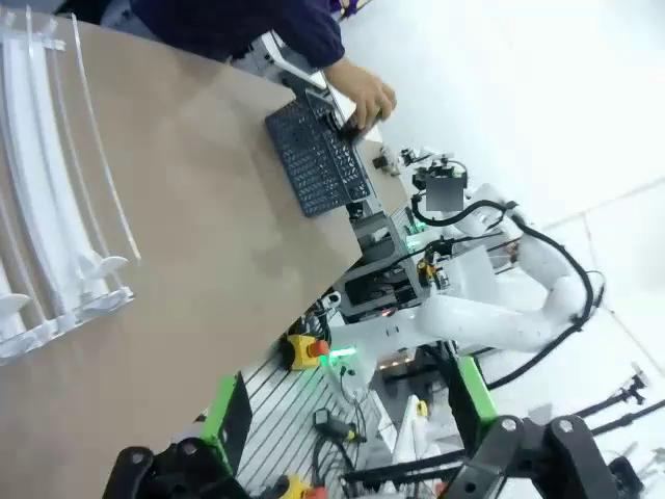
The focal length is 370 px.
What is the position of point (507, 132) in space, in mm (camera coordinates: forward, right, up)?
(3717, 1867, 1525)

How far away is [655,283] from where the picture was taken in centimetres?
332.3

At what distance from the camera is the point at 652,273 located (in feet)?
10.885

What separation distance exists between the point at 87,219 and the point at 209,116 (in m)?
0.381

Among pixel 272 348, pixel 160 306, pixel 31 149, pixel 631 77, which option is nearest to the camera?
pixel 31 149

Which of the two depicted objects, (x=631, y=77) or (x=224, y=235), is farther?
(x=631, y=77)

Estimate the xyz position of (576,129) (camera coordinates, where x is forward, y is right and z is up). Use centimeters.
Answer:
(338.2, 260.6, 154.5)

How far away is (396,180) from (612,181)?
2527mm

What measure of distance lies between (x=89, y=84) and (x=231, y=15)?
0.381m

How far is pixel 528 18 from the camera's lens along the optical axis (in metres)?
3.165

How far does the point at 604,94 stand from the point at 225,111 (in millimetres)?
4256

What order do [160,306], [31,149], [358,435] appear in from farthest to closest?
[358,435] → [160,306] → [31,149]

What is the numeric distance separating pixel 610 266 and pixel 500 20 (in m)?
3.098

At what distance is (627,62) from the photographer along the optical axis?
2788mm

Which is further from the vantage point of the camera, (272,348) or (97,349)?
(272,348)

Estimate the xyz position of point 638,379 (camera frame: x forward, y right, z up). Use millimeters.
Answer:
(465, 495, -183)

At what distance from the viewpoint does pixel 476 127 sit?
383.5 cm

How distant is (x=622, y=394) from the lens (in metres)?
0.480

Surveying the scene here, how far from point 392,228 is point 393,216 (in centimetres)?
10.8

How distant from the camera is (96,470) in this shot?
0.892ft

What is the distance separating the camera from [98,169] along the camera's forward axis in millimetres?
390

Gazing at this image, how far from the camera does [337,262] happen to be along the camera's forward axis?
1.014 m

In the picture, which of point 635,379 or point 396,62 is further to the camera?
point 396,62
